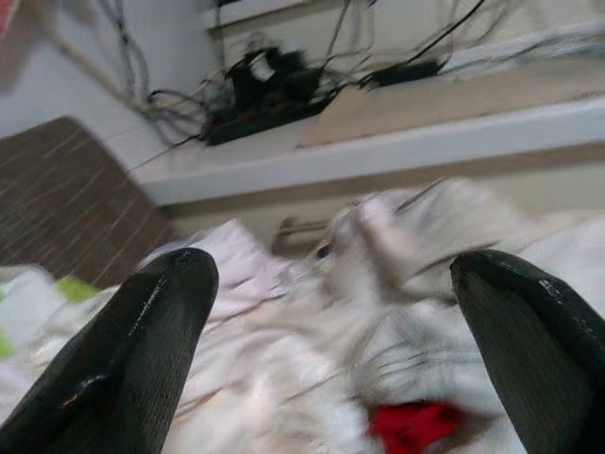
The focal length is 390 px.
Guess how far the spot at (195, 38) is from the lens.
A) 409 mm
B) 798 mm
B
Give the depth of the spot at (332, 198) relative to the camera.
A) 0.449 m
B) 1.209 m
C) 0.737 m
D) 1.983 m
A
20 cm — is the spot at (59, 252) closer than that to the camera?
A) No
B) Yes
A
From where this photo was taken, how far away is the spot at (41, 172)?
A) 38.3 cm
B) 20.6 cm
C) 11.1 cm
A
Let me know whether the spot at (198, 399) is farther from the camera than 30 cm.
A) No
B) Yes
A
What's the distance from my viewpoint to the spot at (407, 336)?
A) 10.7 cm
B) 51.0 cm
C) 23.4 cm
C
